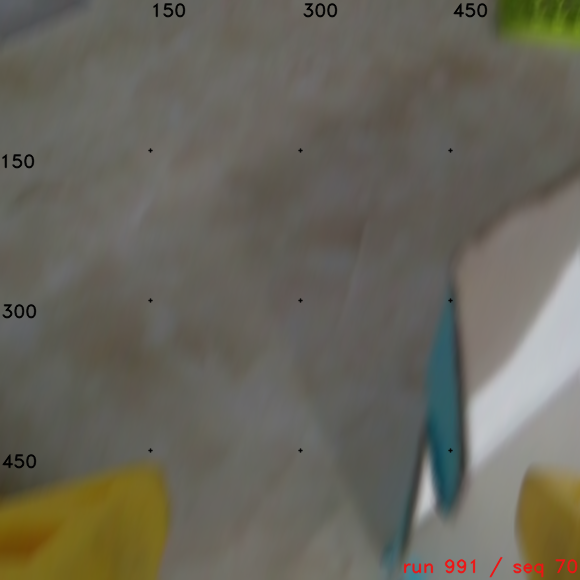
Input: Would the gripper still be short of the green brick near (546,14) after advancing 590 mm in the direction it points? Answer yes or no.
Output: no
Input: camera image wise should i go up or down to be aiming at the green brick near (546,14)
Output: up
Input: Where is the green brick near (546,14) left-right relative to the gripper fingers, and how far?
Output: right 146 mm
